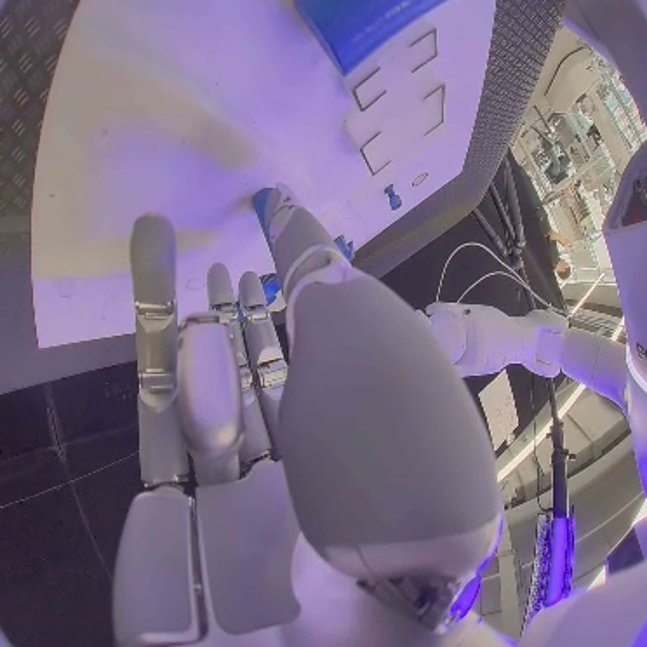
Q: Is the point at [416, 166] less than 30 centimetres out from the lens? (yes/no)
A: yes
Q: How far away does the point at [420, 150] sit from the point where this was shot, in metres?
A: 0.186 metres
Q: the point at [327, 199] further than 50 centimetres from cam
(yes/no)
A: no
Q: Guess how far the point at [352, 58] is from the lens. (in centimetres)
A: 6.7 centimetres
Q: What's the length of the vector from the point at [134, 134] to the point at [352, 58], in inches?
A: 3.7 inches
